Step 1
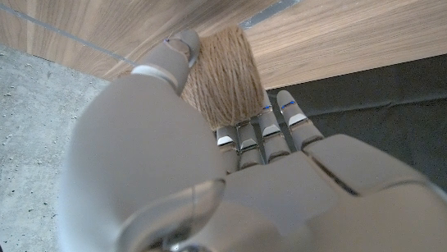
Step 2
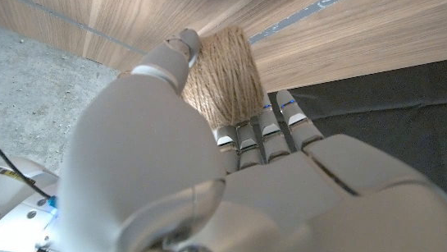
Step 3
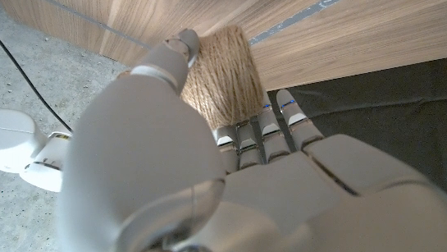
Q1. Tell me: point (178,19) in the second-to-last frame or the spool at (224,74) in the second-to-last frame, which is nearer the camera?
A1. the spool at (224,74) in the second-to-last frame

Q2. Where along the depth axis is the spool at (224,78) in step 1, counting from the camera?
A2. approx. 12 cm

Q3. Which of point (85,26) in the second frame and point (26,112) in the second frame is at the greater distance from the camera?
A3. point (26,112) in the second frame

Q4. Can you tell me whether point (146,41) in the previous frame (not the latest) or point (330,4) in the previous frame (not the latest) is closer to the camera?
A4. point (330,4) in the previous frame (not the latest)

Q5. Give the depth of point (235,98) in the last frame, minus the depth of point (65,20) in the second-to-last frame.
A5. -28 cm

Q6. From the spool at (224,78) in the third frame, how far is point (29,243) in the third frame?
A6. approx. 78 cm

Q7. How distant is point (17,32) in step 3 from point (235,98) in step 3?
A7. approx. 76 cm

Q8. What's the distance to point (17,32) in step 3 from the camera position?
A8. approx. 53 cm

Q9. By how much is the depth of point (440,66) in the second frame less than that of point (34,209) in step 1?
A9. 16 cm

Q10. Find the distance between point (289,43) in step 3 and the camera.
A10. approx. 39 cm

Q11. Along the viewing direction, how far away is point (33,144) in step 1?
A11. approx. 51 cm

